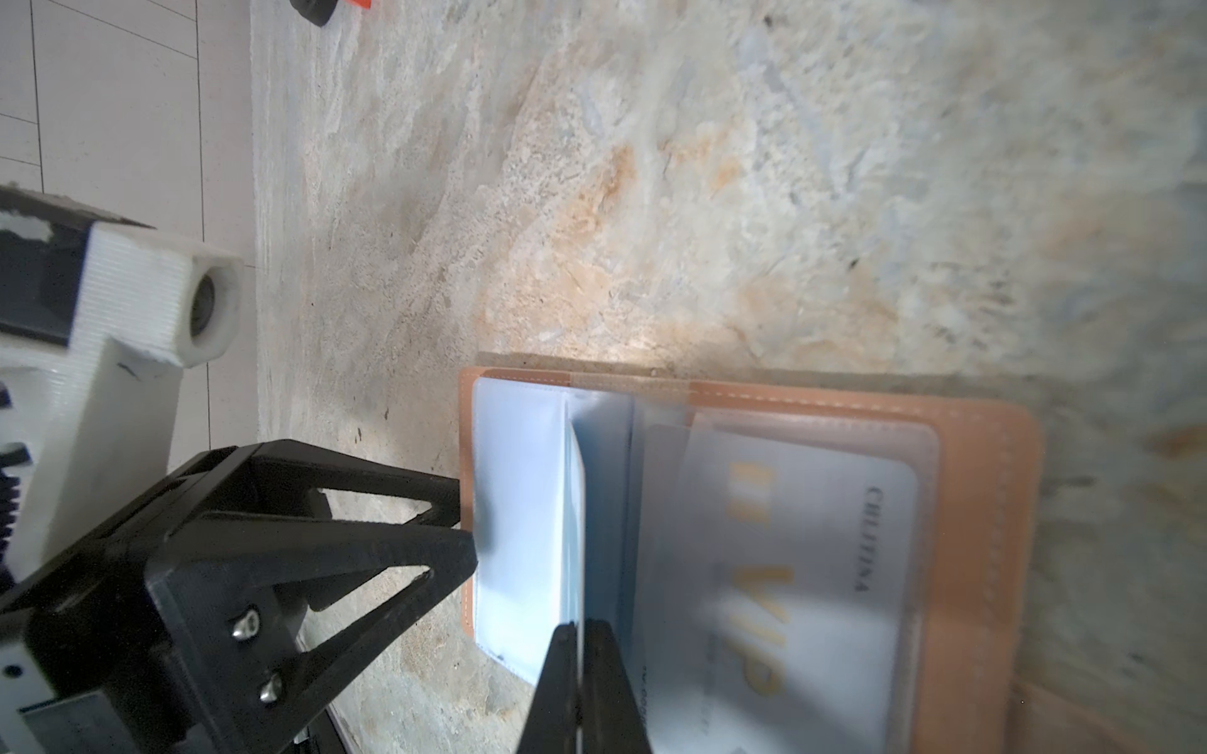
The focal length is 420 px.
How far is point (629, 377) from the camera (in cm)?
12.2
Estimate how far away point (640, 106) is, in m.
0.119
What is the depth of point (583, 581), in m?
0.110
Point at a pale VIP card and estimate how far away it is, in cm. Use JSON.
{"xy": [781, 561], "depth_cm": 8.7}
